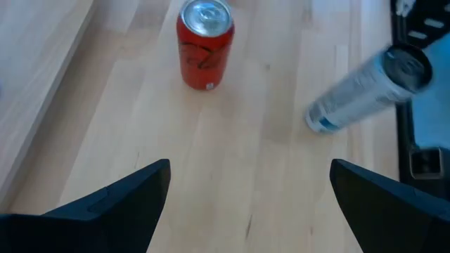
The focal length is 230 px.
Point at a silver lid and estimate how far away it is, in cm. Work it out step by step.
Position in the image: (207, 18)
Opposite edges: (181, 18), (231, 18)
Apparent size = 231 - 181 = 50 px
Real size: about 5.2 cm
Depth = focal length * real size / apparent size = 230 * 5.2 / 50 = 23.9 cm
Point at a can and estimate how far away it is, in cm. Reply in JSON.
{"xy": [392, 76], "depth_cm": 21.4}
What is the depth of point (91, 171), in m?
0.289
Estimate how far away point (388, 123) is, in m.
0.384
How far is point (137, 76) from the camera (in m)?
0.336
